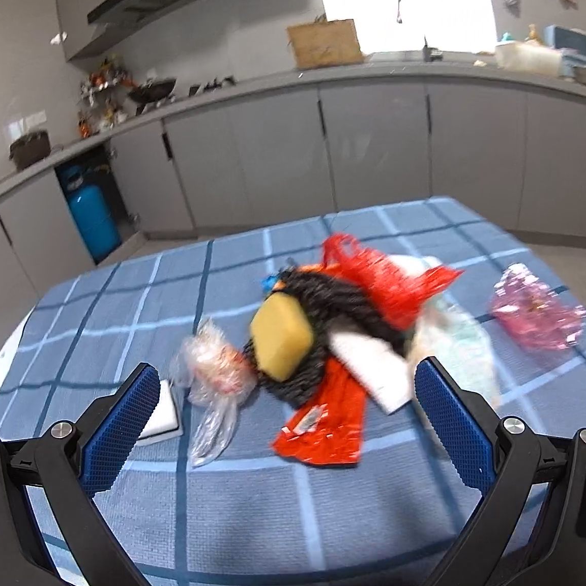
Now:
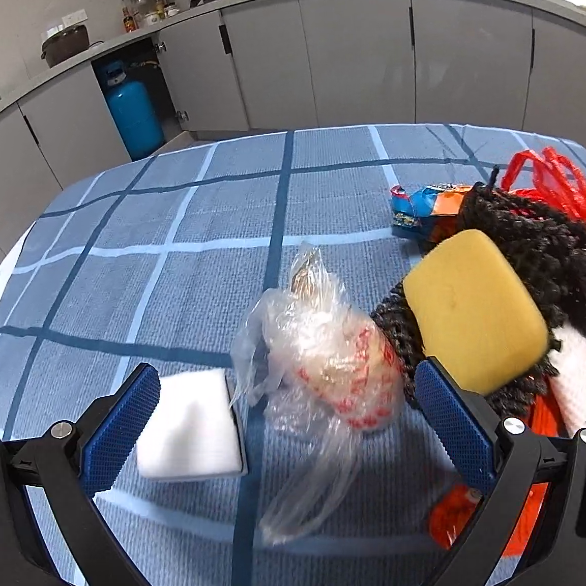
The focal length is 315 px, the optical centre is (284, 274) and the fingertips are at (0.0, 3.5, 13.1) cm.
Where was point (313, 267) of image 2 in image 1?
[207, 324]
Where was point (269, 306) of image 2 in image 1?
[185, 344]
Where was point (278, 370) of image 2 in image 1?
[191, 373]
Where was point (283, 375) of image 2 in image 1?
[193, 375]
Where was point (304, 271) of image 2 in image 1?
[204, 327]
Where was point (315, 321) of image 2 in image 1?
[205, 347]
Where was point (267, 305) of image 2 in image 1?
[184, 344]
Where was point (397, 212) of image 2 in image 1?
[265, 290]
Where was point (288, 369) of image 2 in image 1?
[194, 371]
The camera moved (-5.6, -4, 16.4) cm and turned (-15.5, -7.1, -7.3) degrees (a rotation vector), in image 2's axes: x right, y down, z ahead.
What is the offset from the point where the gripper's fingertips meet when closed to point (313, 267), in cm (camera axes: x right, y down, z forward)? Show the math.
Same point in image 1: (207, 324)
Lens distortion: small
Without the rotation = (207, 324) rotated by (15.5, 7.1, 7.3) degrees = (247, 231)
Shift in x = 247 − 313 = -66 px
Pixels from centre = 247 − 284 = -37 px
Depth = (focal length × move right − pixels from centre × move ahead) / shift = (315 × (-5.6) − (-37) × 16.4) / (-66) = (-1764 − (-606.8)) / (-66) = -1157.2 / (-66) = 17.5 cm
Right of the camera = (x − centre x) × depth / focal length = (313 − 284) × 17.5 / 315 = 1.6 cm
Down from the camera = (y − centre y) × depth / focal length = (267 − 274) × 17.5 / 315 = -0.4 cm
Offset = (right, down, depth) − fingertips = (1.6, -0.4, 17.5) − (0.0, 3.5, 13.1) = (1.6, -3.9, 4.4) cm
Between the fingers? no
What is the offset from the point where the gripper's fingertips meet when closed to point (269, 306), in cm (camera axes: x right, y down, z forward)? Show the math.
Same point in image 1: (185, 344)
Lens distortion: too large to triangulate
Depth ≈ 15.3 cm
Right of the camera = (x − centre x) × depth / focal length = (269 − 284) × 15.3 / 315 = -0.7 cm
Down from the camera = (y − centre y) × depth / focal length = (306 − 274) × 15.3 / 315 = 1.6 cm
Offset = (right, down, depth) − fingertips = (-0.7, 1.6, 15.3) − (0.0, 3.5, 13.1) = (-0.7, -1.9, 2.2) cm
Between the fingers? no
